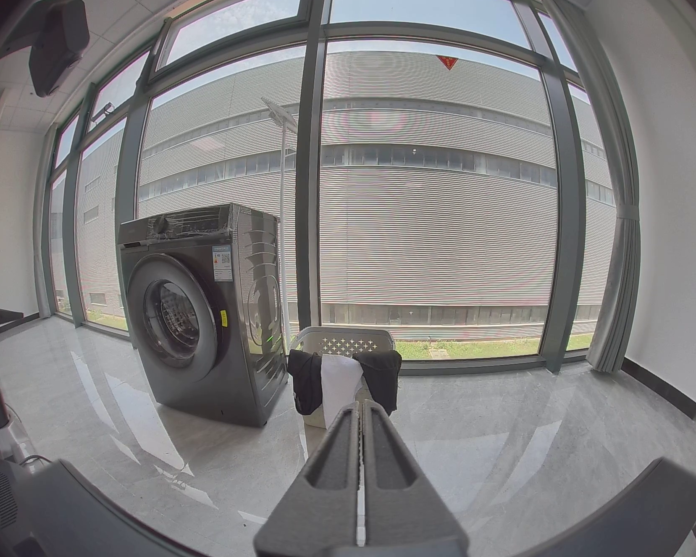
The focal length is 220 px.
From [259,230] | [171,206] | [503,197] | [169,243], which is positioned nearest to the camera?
[169,243]

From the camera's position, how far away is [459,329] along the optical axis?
1.114 metres

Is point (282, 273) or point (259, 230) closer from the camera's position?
point (259, 230)

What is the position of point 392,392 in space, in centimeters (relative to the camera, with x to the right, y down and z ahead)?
(13.5, 35.7, 62.2)

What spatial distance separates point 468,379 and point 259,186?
1.562 metres

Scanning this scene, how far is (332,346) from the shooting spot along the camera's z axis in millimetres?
934

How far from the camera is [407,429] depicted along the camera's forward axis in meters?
0.728

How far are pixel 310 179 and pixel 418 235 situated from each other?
0.584 metres

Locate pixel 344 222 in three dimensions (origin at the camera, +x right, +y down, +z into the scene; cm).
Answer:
(-1.9, -28.5, 108.8)

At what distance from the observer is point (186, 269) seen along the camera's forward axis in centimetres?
58.8

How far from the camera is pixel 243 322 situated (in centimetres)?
66.4

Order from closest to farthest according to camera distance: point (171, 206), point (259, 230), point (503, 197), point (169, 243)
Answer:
point (169, 243)
point (259, 230)
point (503, 197)
point (171, 206)

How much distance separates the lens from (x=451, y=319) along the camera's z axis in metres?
1.113

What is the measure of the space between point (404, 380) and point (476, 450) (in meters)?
0.522

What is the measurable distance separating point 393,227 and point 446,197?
0.317m

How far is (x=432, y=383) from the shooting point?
1015 mm

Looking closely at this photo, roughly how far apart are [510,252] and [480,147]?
1.968 ft

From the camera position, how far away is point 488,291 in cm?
105.9

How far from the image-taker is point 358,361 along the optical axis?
66.0cm

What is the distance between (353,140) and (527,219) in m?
1.044

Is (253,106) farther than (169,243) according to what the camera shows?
Yes

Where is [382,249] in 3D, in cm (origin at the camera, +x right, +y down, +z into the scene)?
(17.2, -14.7, 108.6)
